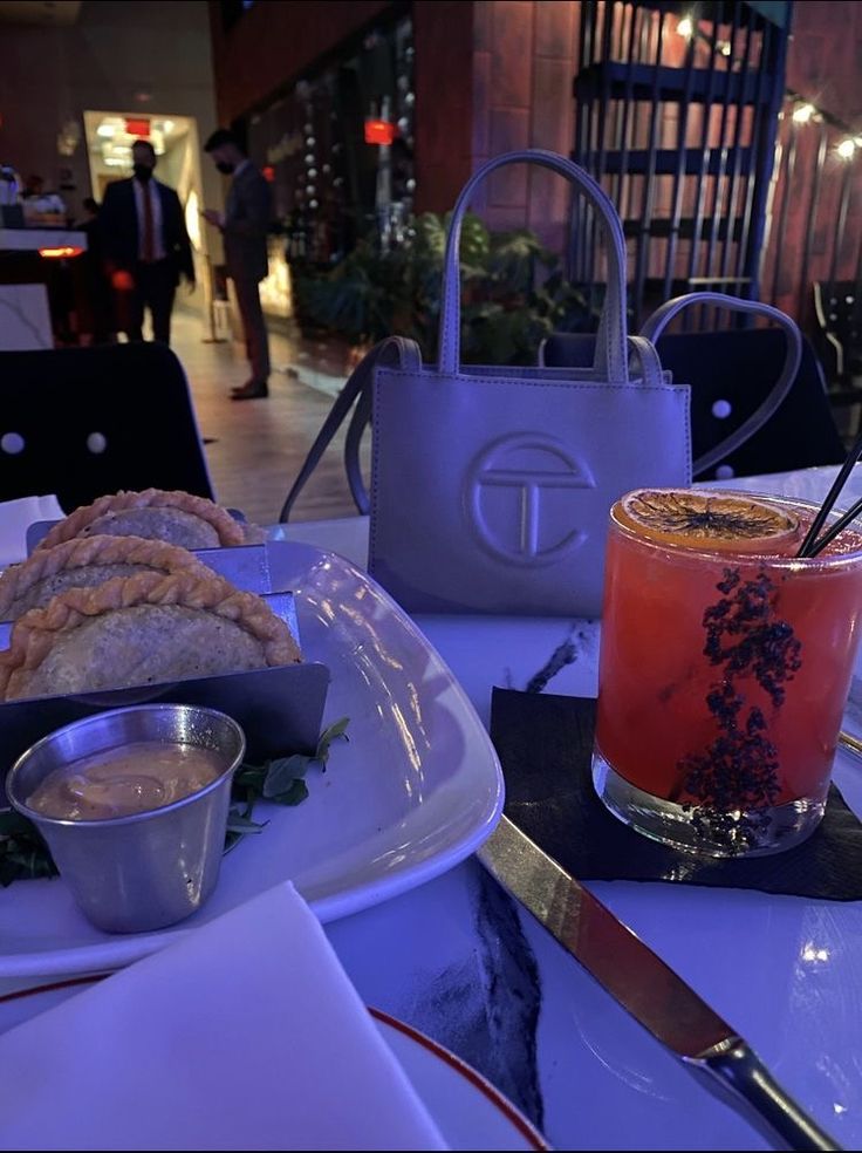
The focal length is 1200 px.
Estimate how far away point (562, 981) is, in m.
0.69
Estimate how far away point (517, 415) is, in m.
1.02
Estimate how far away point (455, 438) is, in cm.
102.1
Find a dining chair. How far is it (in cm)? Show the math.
Pixel: (737, 396)
Edges: (559, 333), (842, 443)
Span in the image = √((842 - 559)² + (443 - 333)²) = 304 px
Physical span ≈ 43.0 cm
Depth = focal length · physical span / span in the image = 1200 · 43.0 / 304 = 169.7 cm
